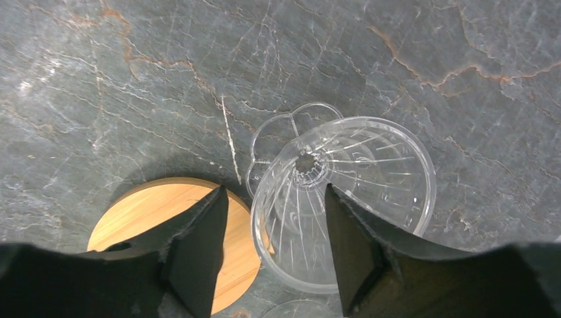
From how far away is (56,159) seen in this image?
18.9 cm

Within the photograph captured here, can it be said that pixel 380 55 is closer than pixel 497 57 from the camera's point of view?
Yes

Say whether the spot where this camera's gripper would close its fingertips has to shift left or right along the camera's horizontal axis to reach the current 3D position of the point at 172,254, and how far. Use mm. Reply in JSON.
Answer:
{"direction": "left", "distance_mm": 25}

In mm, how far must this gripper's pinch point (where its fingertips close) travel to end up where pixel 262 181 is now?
74

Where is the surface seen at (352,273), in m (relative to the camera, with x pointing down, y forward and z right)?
(0.038, 0.095, 0.024)

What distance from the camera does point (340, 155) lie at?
0.242 m

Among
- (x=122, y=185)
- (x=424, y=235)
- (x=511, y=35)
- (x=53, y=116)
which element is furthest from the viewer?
(x=424, y=235)

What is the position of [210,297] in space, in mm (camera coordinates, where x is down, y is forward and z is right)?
(54, 113, -27)

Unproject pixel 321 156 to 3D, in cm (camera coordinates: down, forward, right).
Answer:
(-0.3, 23.6, 3.5)

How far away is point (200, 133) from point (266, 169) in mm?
56

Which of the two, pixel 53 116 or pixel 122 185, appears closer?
pixel 53 116

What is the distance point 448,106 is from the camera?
0.792 feet

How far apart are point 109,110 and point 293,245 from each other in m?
0.172

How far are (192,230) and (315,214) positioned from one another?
0.550 feet

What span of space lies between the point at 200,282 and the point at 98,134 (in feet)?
0.471

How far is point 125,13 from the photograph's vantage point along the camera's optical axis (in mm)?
170

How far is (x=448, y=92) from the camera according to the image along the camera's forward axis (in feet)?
0.776

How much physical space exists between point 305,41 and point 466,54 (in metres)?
0.136

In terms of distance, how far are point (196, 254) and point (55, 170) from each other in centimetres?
15.9

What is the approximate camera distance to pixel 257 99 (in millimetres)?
204

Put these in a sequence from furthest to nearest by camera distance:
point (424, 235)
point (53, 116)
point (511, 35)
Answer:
point (424, 235) → point (511, 35) → point (53, 116)

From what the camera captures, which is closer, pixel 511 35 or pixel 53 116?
pixel 53 116

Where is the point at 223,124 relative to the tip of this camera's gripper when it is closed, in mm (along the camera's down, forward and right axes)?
(-42, 55, -38)

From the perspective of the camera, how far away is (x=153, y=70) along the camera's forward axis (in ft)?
0.601

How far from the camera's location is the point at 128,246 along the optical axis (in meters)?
0.074

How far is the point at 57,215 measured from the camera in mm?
201

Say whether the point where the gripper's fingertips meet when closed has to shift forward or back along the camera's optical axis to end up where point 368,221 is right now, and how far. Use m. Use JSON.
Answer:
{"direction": "back", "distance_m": 0.053}
